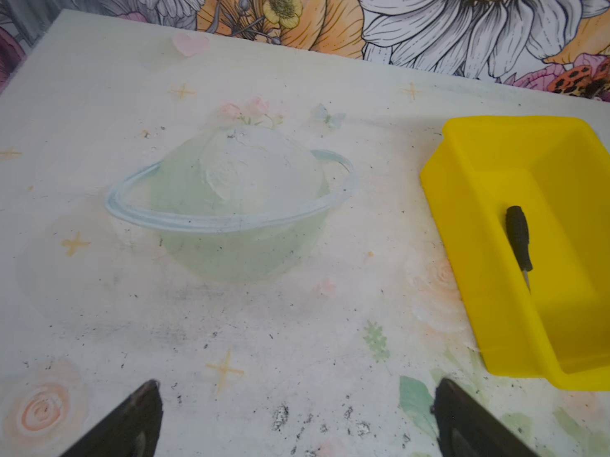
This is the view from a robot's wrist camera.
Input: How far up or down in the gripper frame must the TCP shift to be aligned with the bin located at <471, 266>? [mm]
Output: It's 54 mm down in the gripper's frame.
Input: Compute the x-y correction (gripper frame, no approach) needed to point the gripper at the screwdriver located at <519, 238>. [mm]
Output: Go 247 mm right and 49 mm down.
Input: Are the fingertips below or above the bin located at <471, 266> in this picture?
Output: In the picture, the fingertips are below the bin located at <471, 266>.
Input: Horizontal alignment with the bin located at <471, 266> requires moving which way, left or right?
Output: From what I can see, right.
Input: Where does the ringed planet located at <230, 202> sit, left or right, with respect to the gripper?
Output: Left for the ringed planet located at <230, 202>.
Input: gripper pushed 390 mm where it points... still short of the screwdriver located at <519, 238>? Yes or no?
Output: no
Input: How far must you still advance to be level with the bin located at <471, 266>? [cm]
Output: Close to 16.7 cm.
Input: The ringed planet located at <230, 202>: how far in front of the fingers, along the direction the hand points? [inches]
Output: Around 9.2 in to go.
